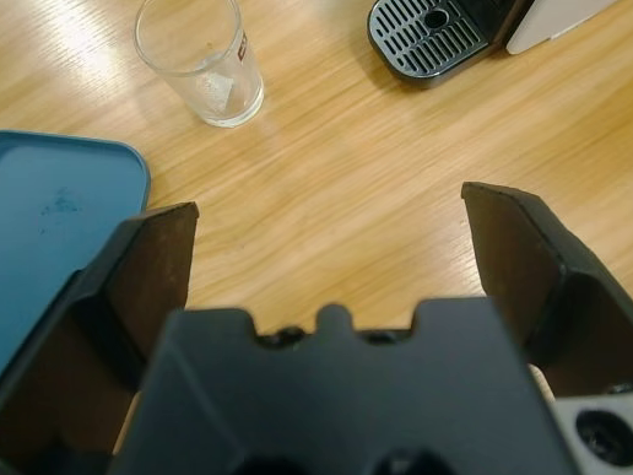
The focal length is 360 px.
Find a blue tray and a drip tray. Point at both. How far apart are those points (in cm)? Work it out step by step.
Blue tray: pixel (41, 199), depth ≈ 31.1 cm
Drip tray: pixel (425, 34), depth ≈ 29.2 cm
Difference in the image plane ≈ 35.0 cm
Depth difference = 31.1 − 29.2 = 1.9 cm
Distance = √(difference in the image plane² + depth difference²) = √(35.0² + 1.9²) = 35.1 cm
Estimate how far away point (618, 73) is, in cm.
30.5
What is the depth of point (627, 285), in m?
0.278
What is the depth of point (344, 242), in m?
0.293
